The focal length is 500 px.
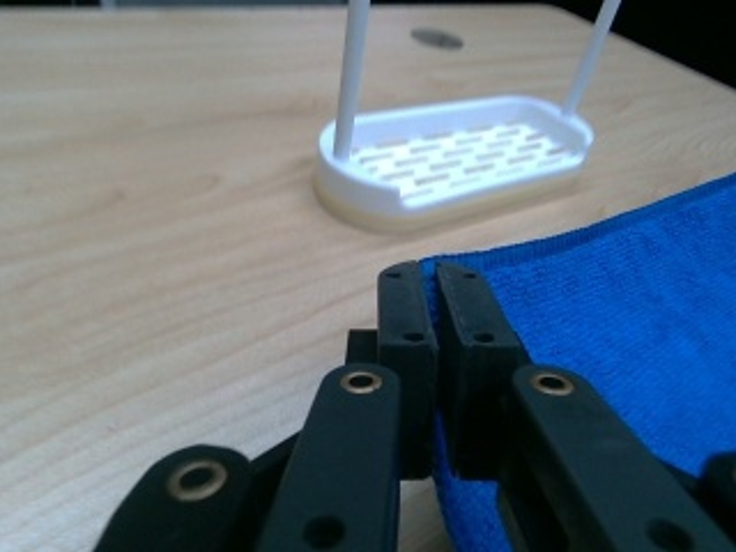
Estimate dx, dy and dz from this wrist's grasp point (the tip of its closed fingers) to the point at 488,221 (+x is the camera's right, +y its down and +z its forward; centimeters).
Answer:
(4.9, -3.5, 13.7)

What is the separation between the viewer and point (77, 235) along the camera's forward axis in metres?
0.201

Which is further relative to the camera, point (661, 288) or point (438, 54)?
point (438, 54)

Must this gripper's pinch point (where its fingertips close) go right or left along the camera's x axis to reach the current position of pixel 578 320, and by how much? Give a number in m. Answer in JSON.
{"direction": "right", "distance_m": 0.058}

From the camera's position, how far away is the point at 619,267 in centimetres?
17.6

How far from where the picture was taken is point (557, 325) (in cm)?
16.2

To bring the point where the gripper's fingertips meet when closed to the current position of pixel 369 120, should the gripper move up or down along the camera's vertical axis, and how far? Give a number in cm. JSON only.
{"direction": "up", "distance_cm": 8.8}

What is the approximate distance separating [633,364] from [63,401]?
0.597 feet

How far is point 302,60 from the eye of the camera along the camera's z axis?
14.36 inches

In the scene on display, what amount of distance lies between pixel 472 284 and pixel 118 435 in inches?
4.46

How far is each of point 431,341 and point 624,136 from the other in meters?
0.347

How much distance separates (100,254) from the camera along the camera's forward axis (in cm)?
19.5

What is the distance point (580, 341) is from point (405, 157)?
13.7 centimetres

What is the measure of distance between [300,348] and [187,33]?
30.2 cm

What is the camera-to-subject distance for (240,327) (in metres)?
0.179

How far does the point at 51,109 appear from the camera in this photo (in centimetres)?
26.6

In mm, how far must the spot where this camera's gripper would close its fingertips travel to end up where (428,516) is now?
67

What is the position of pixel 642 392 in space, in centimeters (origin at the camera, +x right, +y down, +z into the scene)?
(9.2, 3.9, 16.5)

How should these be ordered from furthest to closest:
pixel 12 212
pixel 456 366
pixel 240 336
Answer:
pixel 12 212
pixel 240 336
pixel 456 366

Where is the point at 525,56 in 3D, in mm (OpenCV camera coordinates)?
(145, -202, 454)

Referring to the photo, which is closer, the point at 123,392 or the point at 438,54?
the point at 123,392

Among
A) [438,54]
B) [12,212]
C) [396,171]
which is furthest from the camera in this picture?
[438,54]

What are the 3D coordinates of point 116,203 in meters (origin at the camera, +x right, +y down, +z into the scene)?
(-0.109, -0.031, 0.218)

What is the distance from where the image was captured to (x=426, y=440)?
0.081 m

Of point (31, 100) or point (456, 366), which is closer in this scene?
point (456, 366)

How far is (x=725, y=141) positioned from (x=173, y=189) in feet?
1.316

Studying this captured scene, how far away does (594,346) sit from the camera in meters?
0.164
